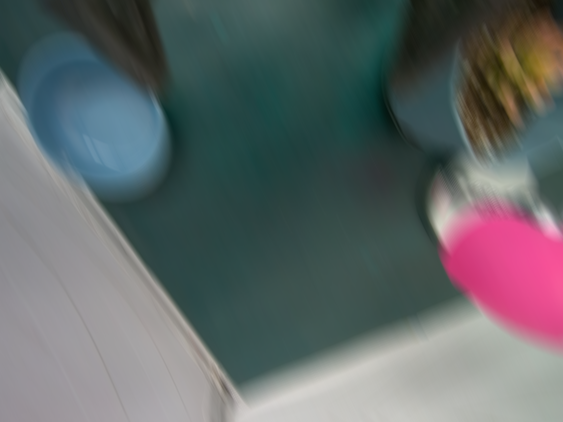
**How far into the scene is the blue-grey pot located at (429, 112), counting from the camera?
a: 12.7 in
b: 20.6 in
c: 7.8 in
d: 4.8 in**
c

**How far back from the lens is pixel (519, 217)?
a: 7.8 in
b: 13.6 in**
a

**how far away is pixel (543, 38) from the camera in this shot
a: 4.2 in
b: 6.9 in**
b

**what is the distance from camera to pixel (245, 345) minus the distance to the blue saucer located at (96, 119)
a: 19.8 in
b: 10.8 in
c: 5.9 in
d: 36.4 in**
c

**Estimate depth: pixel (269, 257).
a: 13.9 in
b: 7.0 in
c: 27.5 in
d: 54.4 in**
a

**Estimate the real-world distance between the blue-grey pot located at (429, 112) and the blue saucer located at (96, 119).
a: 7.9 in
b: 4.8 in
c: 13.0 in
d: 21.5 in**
c

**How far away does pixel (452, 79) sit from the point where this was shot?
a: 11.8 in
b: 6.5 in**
b

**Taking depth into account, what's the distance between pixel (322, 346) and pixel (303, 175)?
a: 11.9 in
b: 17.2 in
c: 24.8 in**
a

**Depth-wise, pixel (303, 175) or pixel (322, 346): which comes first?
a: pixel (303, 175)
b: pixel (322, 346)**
a

